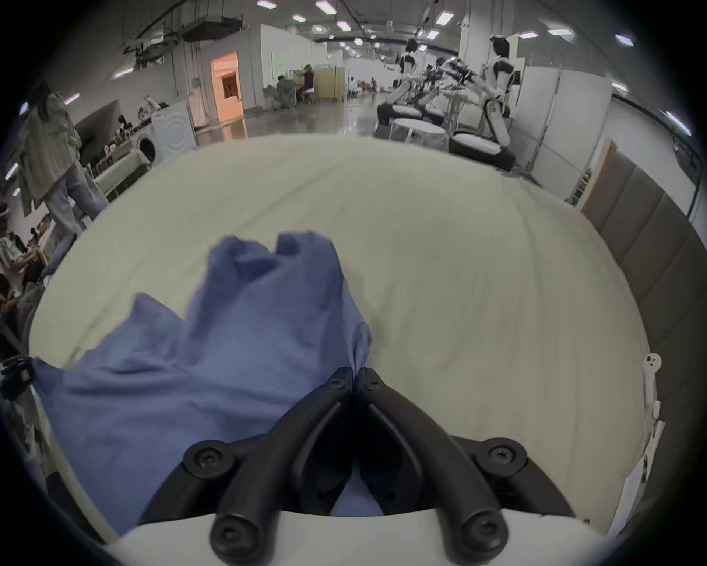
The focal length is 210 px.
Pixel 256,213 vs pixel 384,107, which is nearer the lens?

Pixel 256,213.

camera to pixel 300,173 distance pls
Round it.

39 centimeters.

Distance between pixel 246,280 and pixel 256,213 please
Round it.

16 centimeters.

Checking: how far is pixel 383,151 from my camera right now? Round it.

51 centimeters.

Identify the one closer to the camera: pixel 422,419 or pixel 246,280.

Pixel 422,419.

